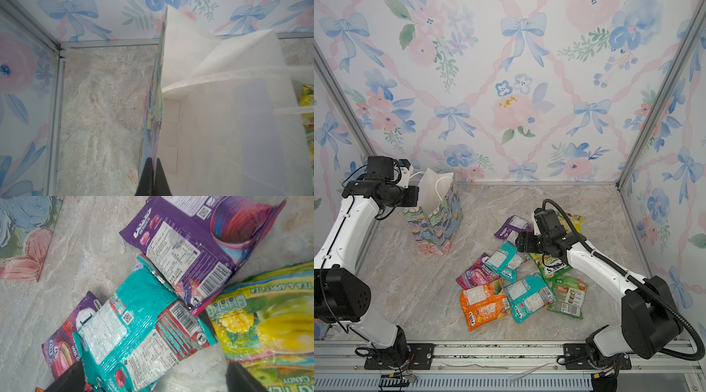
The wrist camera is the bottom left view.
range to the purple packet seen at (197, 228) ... 0.177 metres
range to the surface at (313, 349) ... 0.144 metres
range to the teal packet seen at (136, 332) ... 0.202 metres
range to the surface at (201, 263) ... 0.179 metres
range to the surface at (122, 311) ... 0.209 metres
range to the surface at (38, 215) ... 0.291 metres
